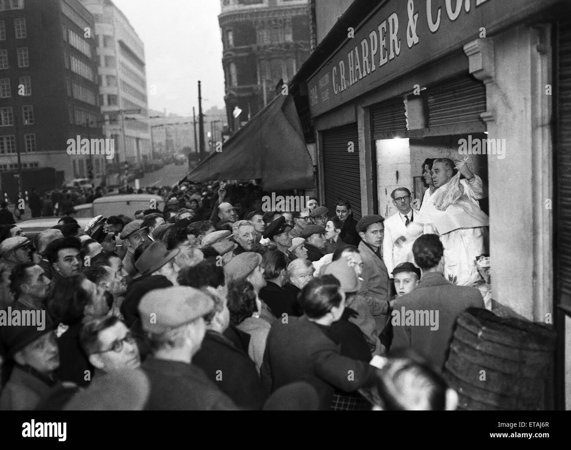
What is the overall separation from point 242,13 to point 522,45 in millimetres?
64930

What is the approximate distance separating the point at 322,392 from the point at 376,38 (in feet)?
21.8

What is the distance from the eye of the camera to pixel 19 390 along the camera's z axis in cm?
295

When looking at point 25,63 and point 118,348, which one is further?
point 25,63

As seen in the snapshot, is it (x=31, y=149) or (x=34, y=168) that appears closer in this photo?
(x=34, y=168)

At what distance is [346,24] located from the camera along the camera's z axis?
991cm

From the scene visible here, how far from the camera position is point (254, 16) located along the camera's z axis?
65.1 metres

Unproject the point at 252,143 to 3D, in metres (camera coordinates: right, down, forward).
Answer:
(-0.62, -1.53, 11.54)

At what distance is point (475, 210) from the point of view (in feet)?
19.0

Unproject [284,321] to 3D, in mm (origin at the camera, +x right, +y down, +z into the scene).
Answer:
(-4, 576, 3695)

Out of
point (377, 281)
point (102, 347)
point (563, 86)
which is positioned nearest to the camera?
point (102, 347)

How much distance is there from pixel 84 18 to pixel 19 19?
1303cm

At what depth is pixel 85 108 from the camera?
76.9 m

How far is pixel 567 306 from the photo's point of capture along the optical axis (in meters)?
4.12

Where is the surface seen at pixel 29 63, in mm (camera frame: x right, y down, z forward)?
(-26508, -16770, 64125)

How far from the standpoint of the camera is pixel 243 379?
3395mm

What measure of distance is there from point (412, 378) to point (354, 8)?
7725mm

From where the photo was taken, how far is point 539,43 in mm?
4152

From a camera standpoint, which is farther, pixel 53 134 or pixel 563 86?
pixel 53 134

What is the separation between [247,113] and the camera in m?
63.8

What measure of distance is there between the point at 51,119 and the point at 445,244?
65.9 m

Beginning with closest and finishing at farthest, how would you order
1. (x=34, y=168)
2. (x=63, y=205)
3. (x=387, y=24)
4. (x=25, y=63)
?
1. (x=387, y=24)
2. (x=63, y=205)
3. (x=34, y=168)
4. (x=25, y=63)

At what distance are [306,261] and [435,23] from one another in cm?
282
